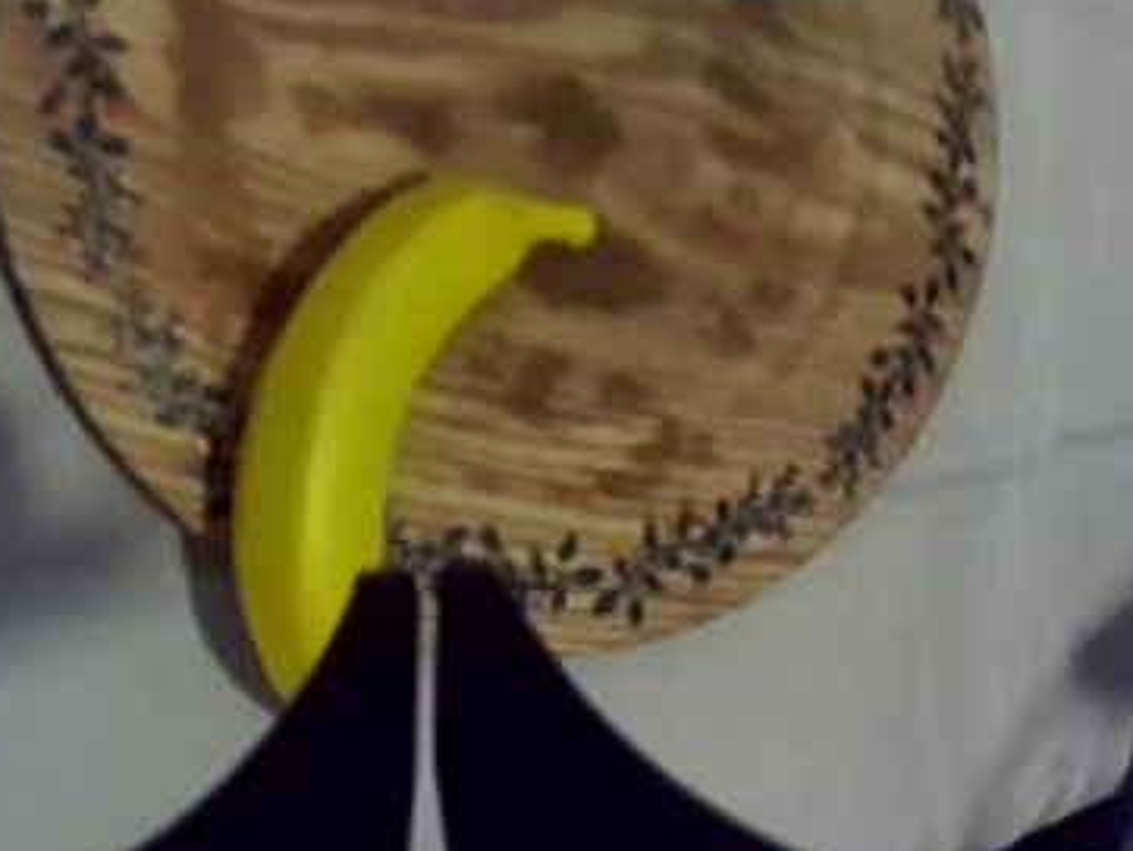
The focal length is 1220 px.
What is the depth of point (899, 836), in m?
0.402
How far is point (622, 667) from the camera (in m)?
0.357
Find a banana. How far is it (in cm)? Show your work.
Location: (437, 246)
Endpoints: (238, 586), (499, 187)
Apparent size = √((499 − 238)² + (586 − 187)²) = 477 px
Physical size ≈ 12.1 cm
Distance from the camera = focal length × physical size / apparent size = 1220 × 12.1 / 477 = 30.9 cm
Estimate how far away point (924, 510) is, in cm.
39.9
